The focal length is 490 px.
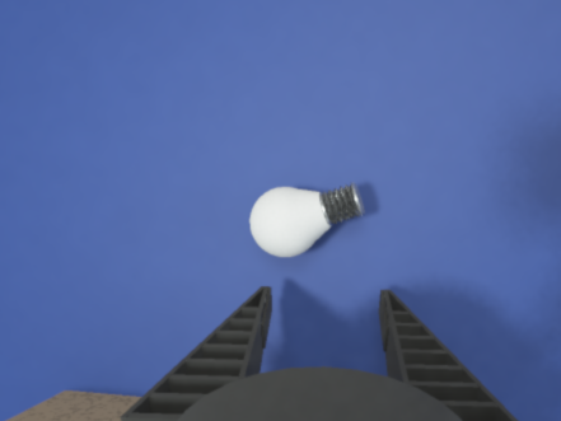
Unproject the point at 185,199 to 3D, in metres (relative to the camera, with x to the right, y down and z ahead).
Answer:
(-0.041, -0.004, 0.220)

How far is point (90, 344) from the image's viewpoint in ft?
0.768

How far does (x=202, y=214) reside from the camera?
21.8 centimetres

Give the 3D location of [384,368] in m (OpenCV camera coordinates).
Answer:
(0.043, 0.066, 0.196)

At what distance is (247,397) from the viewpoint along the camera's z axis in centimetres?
9.9

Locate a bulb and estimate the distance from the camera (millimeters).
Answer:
(300,216), 181 millimeters

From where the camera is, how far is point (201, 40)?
218 millimetres

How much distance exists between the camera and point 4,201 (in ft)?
0.807

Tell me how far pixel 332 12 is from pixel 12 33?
149 mm

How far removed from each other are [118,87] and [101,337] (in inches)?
4.51

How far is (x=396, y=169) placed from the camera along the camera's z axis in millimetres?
195

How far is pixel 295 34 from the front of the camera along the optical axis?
0.206 metres

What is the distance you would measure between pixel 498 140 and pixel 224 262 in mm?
123

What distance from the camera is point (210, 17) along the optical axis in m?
0.217
